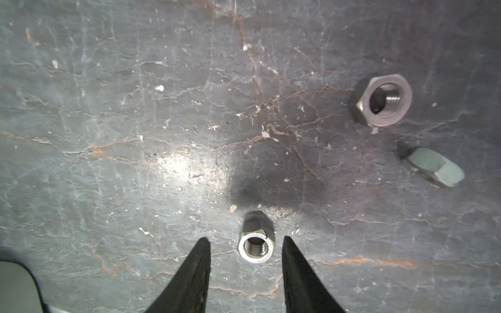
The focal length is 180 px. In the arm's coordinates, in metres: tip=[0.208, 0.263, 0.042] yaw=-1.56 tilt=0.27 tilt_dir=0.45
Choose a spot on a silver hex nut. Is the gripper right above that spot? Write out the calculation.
Silver hex nut: at (256, 245)
Where the gripper would land: (249, 218)
Error right in the picture ≈ 0.006 m
Error up in the picture ≈ -0.018 m
Picture right, in the arm's axes = (cos(yaw), sin(yaw)) = (cos(-1.56), sin(-1.56)) = (0.011, -1.000)
Picture up, in the arm's axes = (-sin(yaw), cos(yaw)) = (1.000, 0.011)
Move = error right × picture right + error up × picture up = 0.006 × (0.011, -1.000) + (-0.018) × (1.000, 0.011) = (-0.018, -0.006) m
Target = tip + move = (0.208, 0.263) + (-0.018, -0.006) = (0.190, 0.257) m
Length of the move = √((-0.018)² + (-0.006)²) = 0.019 m
Lined up (within 0.02 m)? 0.019 < 0.02, so yes
